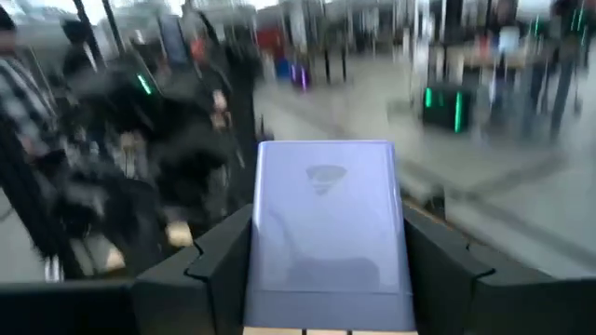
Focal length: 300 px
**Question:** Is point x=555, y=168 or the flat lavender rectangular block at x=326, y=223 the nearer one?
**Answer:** flat lavender rectangular block at x=326, y=223

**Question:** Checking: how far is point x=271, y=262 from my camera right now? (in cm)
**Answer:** 8.1

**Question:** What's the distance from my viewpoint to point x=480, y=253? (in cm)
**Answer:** 6.8

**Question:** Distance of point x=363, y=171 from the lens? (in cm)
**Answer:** 9.1

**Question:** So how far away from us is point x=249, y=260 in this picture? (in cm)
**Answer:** 8.8

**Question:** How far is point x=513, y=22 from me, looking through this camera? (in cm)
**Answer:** 311.2

